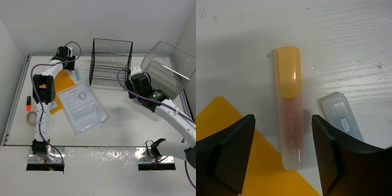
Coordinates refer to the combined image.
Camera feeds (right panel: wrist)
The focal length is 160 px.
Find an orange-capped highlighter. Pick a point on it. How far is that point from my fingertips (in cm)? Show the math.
Where the fingertips would meet: pixel (282, 117), depth ~ 14.9 cm
Orange-capped highlighter: pixel (288, 108), depth ~ 14.4 cm
Ahead = object depth - fingertip depth = 14.4 - 14.9 = -0.5 cm
Right of the fingertips ~ 0.6 cm
Down from the fingertips ~ -0.9 cm
Distance = sqrt(ahead**2 + right**2 + down**2) = sqrt((-0.5)**2 + 0.6**2 + (-0.9)**2) = 1.2 cm
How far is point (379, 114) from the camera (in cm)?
15.4
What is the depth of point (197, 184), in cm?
6.3
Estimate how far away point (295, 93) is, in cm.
14.1
